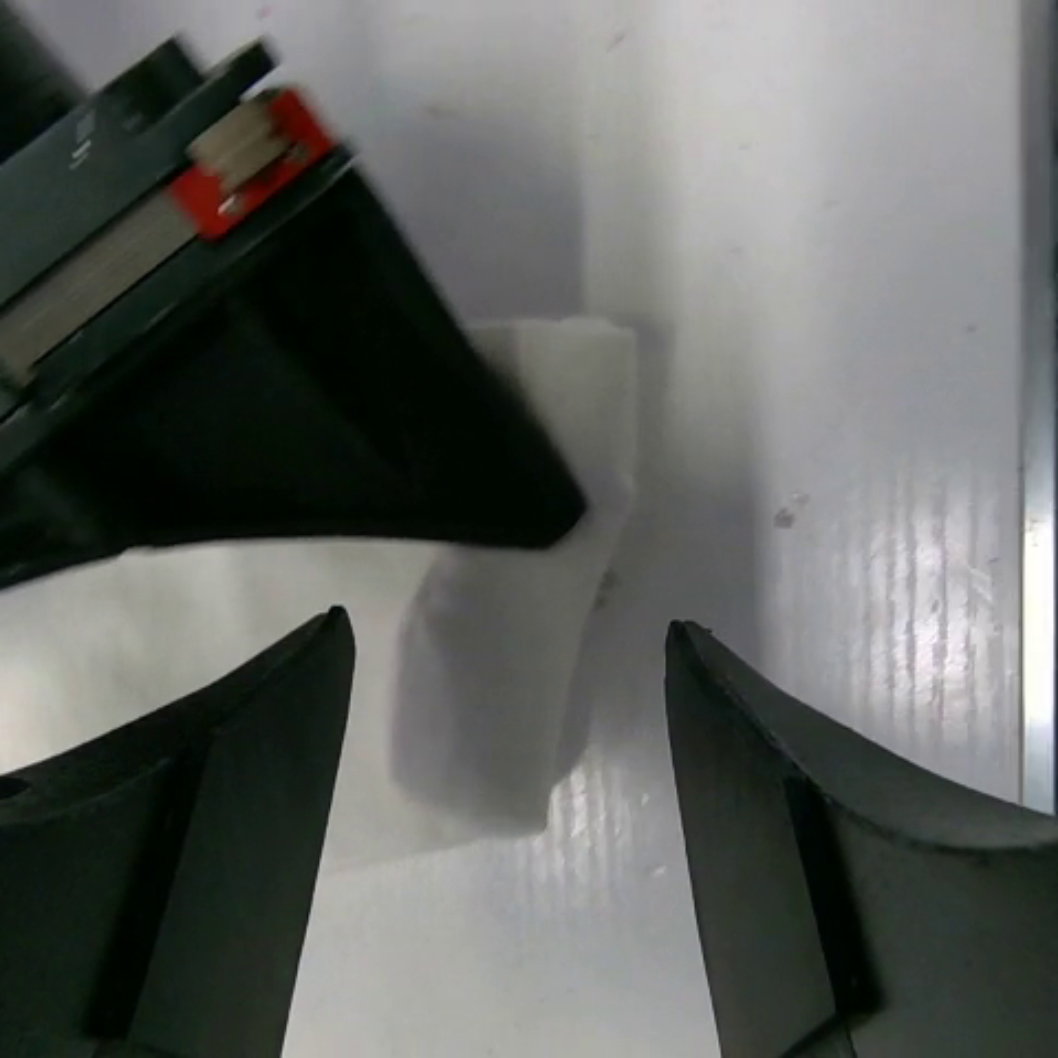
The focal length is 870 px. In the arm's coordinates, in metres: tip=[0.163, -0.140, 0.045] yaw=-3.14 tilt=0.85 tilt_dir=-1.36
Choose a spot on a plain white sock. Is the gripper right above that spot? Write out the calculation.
Plain white sock: pixel (510, 684)
Spot straight below the gripper: (553, 608)
Gap right in the image ≈ -0.010 m
Gap up in the image ≈ -0.018 m
Image right, in the arm's axes = (cos(yaw), sin(yaw)) = (cos(-3.14), sin(-3.14)) = (-1.000, -0.002)
Image up, in the arm's axes = (-sin(yaw), cos(yaw)) = (0.002, -1.000)
Move = gap right × image right + gap up × image up = -0.010 × (-1.000, -0.002) + (-0.018) × (0.002, -1.000) = (0.010, 0.018) m
Goal = tip + move = (0.163, -0.140) + (0.010, 0.018) = (0.173, -0.122) m
Length of the move = √(0.010² + 0.018²) = 0.021 m
Lined up (within 0.02 m)? 0.021 ≥ 0.02, so no
